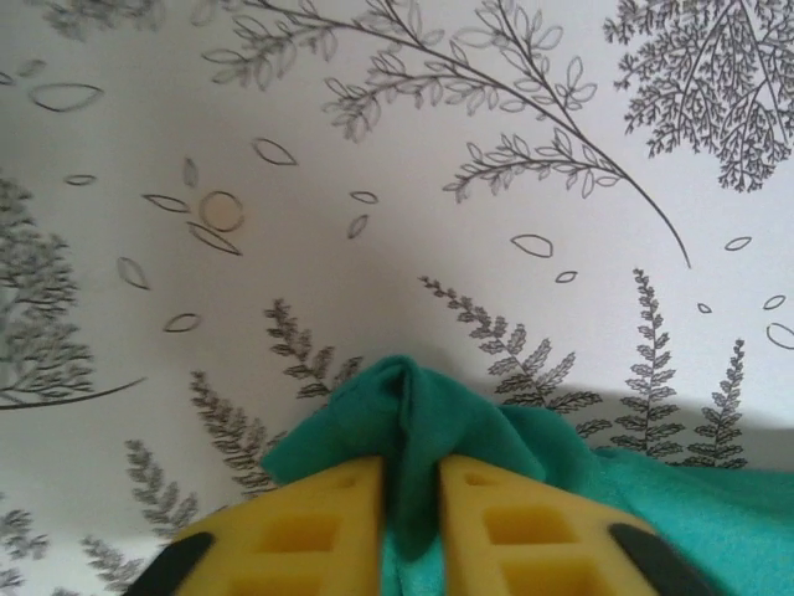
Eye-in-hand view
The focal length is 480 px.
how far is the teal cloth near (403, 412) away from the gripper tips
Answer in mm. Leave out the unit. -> 16
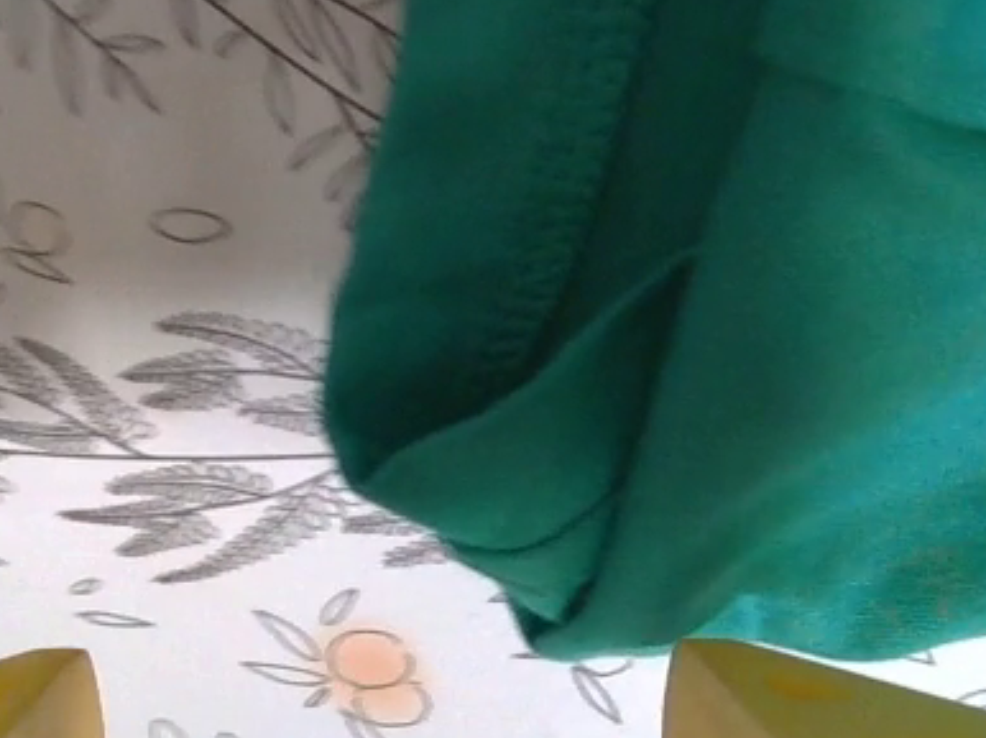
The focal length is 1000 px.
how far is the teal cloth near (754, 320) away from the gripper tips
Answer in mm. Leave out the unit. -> 48
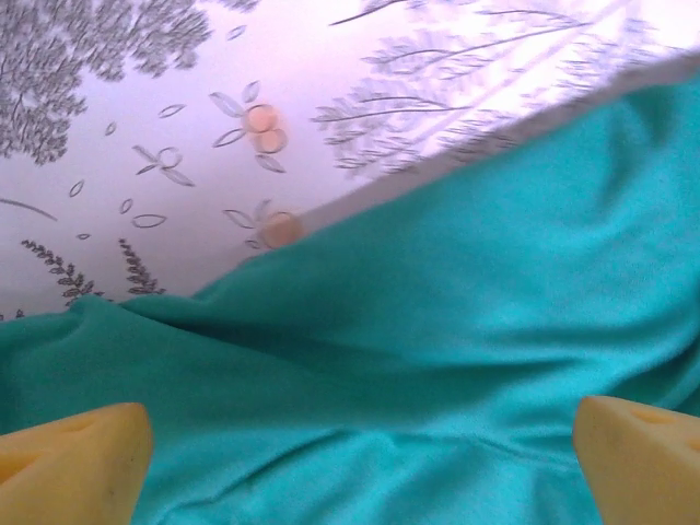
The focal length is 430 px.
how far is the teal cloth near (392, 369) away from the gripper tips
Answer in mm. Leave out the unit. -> 46
